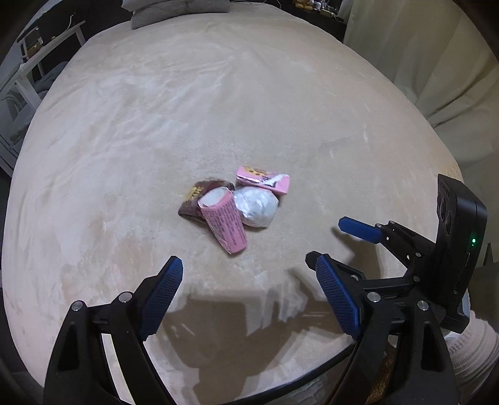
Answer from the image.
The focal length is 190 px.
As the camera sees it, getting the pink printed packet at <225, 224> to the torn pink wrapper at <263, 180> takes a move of 3.8cm right, 4.7cm up and 3.4cm forward.
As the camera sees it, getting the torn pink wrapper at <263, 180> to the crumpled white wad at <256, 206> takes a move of 0.8cm left, 2.9cm down and 1.9cm back.
